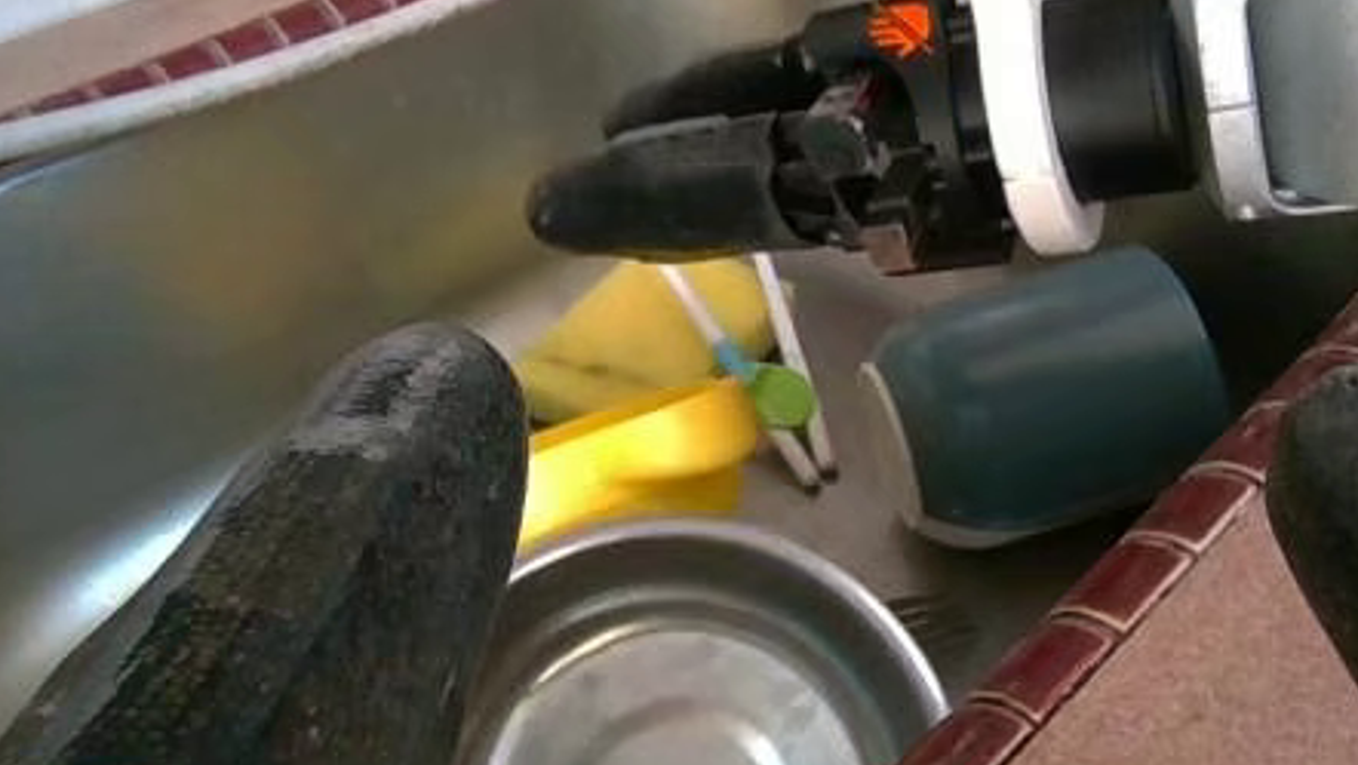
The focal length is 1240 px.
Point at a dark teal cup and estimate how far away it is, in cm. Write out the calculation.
Position in the image: (1052, 388)
Edges: (902, 446), (1212, 347)
Apparent span = √((1212 - 902)² + (446 - 347)²) = 325 px
Actual span ≈ 9.5 cm
Distance from the camera = focal length × actual span / apparent span = 1240 × 9.5 / 325 = 36.2 cm
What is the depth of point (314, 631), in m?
0.064
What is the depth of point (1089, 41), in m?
0.224
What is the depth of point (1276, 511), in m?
0.100
